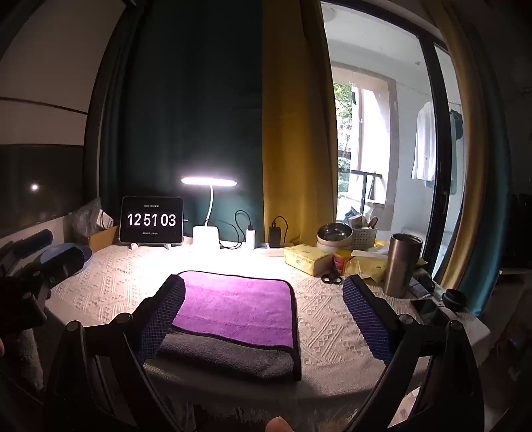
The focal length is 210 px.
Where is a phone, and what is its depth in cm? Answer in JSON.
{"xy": [427, 309], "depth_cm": 32.4}
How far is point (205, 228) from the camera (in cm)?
70.9
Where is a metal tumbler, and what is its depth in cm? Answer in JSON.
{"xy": [405, 246], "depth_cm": 39.4}
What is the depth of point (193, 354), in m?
0.236
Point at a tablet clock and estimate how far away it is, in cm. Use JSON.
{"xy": [148, 219], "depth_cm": 67.3}
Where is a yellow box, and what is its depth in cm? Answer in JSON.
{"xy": [307, 258], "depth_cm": 56.5}
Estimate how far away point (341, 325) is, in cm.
34.2
